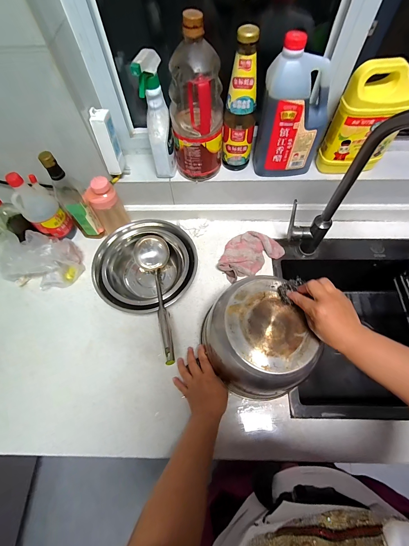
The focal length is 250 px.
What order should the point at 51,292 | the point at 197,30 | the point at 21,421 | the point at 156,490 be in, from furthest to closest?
the point at 51,292 → the point at 21,421 → the point at 197,30 → the point at 156,490

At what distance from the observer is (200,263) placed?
0.69m

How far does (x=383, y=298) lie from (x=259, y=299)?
0.58m

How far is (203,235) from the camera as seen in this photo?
724 millimetres

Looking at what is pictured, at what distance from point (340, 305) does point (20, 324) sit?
0.71m

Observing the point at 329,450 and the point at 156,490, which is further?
the point at 329,450

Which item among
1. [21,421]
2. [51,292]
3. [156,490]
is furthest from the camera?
[51,292]

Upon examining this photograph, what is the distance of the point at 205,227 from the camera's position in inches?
29.01

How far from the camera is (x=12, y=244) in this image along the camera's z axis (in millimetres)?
614

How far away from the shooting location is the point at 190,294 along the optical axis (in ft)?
2.13

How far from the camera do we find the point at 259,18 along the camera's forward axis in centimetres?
53.8

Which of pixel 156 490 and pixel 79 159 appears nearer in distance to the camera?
pixel 156 490

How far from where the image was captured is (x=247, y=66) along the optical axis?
45.6 centimetres

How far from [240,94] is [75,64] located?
0.34m

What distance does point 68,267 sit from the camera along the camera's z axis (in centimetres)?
66.0

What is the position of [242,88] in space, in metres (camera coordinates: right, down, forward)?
(0.075, -0.361, 0.489)

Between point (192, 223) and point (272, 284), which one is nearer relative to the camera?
point (272, 284)

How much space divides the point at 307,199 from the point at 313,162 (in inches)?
3.65

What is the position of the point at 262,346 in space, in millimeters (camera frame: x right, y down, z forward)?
(101, 129, 435)

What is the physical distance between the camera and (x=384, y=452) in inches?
19.38

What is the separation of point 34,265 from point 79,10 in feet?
1.68

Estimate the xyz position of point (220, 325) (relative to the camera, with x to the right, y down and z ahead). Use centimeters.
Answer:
(3.0, 9.7, 45.9)

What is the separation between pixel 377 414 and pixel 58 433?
0.65 meters
